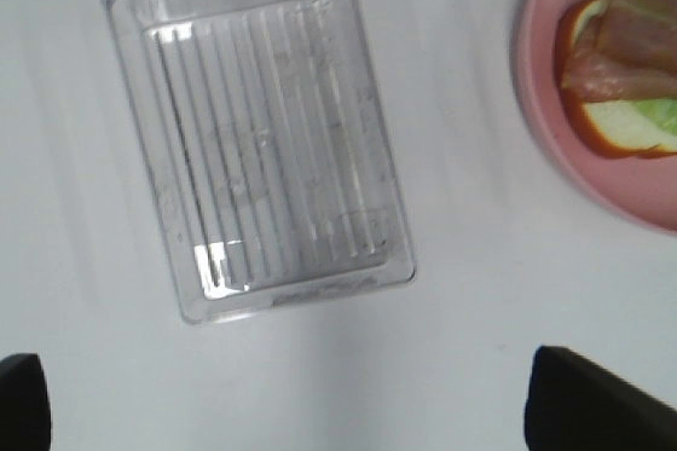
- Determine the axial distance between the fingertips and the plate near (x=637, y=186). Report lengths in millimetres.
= 242
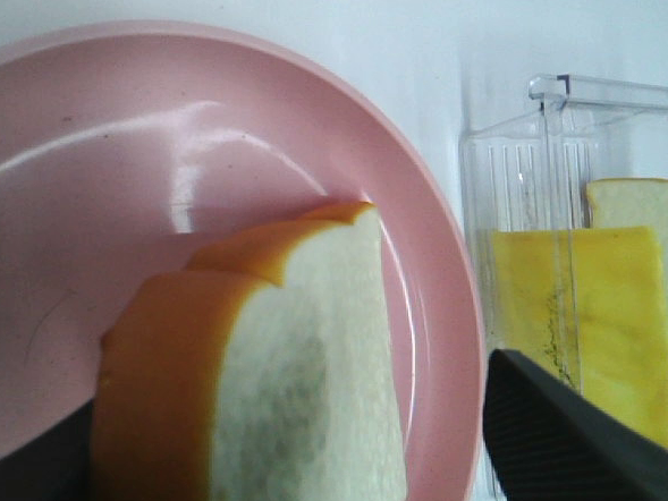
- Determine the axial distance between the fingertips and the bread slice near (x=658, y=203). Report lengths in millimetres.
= 172
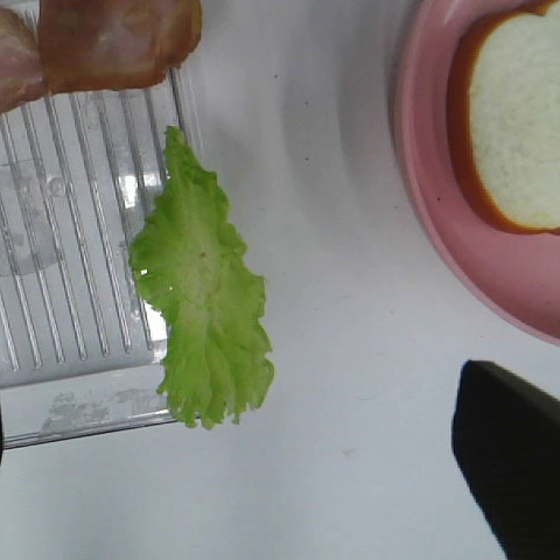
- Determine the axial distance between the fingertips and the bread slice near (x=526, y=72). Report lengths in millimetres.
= 144
